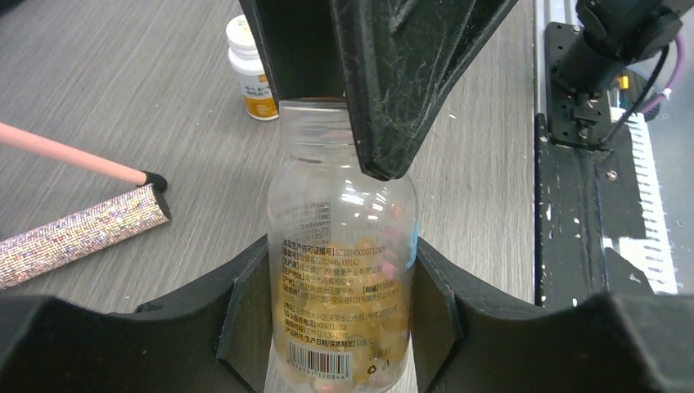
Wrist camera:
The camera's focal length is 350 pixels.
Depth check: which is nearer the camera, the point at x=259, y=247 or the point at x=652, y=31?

Comparing the point at x=259, y=247 and the point at x=652, y=31, the smaller distance from the camera belongs to the point at x=259, y=247.

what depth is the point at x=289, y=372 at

The image puts the point at x=289, y=372 at a depth of 115 millimetres.

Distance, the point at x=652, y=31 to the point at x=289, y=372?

From the point at x=652, y=31 to the point at x=289, y=372 it is 414 millimetres.

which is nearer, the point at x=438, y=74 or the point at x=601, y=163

The point at x=438, y=74 and the point at x=601, y=163 differ in depth, and the closer of them is the point at x=438, y=74.

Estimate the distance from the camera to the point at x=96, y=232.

The point at x=96, y=232 lies at roughly 307 millimetres from the camera.

